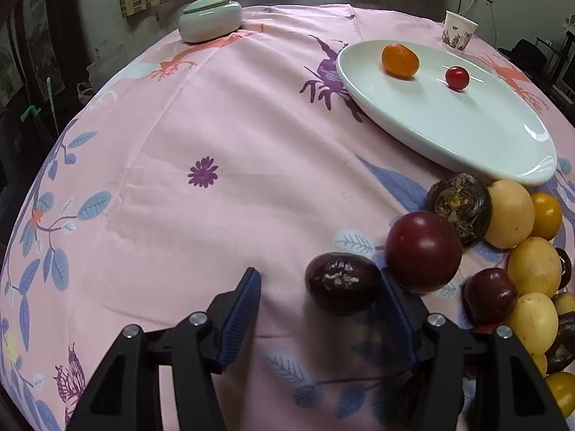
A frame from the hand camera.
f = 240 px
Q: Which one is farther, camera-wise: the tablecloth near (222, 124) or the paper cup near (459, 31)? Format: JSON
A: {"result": "paper cup"}
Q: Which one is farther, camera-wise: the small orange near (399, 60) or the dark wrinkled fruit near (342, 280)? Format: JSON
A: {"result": "small orange"}
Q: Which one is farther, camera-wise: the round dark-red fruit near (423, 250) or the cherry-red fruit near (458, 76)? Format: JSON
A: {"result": "cherry-red fruit"}
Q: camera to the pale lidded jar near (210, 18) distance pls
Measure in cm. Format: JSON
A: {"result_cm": 31.9}
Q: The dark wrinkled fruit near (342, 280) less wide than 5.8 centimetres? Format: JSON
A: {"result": true}
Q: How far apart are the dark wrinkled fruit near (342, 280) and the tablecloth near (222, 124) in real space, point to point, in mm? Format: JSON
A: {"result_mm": 168}
